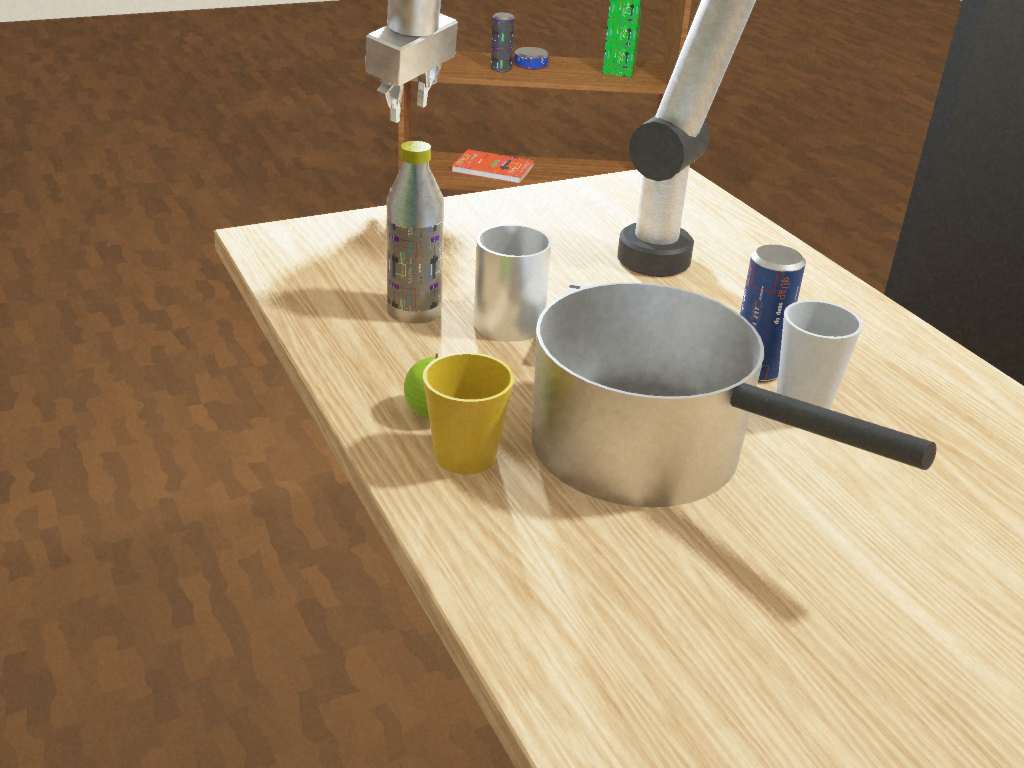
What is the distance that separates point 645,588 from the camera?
88.0 cm

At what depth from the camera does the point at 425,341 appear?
46.41 inches

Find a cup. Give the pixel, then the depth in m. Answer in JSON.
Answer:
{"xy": [814, 354], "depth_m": 1.034}

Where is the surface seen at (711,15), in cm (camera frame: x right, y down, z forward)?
(20.8, -38.5, 116.7)

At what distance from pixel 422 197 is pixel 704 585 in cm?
49.4

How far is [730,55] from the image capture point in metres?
1.20

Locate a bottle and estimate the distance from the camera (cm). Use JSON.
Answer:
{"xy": [414, 239], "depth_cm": 115.4}

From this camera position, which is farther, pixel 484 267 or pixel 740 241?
pixel 740 241

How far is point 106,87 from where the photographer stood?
4.20 metres

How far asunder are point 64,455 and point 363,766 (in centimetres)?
102.0

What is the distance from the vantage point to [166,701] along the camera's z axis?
5.869 ft

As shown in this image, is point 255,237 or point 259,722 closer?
point 255,237

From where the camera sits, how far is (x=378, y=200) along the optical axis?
11.378ft

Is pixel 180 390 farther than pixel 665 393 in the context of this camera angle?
Yes

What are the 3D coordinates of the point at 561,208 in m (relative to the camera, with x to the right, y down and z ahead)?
(0.066, -0.233, 1.486)

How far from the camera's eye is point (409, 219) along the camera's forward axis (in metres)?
1.14

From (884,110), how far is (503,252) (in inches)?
145.99

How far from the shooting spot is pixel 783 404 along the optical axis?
2.927ft

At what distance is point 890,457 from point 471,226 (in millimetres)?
725
